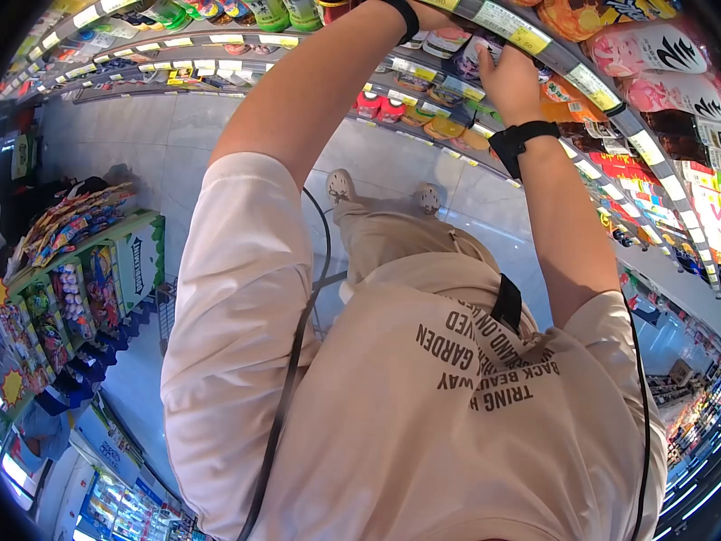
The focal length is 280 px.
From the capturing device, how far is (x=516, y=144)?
10.52 inches

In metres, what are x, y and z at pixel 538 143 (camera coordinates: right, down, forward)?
(0.199, -0.146, 0.241)

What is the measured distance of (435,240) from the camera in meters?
0.529

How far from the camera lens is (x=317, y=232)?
1.364 m

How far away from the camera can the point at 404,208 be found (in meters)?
1.376

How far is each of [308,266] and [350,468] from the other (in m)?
0.149

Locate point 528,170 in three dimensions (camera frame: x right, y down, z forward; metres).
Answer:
(0.195, -0.120, 0.266)

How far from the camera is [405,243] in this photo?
20.60 inches

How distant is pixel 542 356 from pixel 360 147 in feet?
3.843

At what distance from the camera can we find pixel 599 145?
357 millimetres

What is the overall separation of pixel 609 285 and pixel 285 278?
0.326 meters

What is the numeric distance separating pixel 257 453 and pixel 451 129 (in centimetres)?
103.7

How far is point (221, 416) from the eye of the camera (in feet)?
0.392

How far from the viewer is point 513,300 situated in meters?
0.346

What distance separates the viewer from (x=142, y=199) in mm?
1253

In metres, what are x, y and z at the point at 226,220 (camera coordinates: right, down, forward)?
(-0.086, -0.032, 0.161)
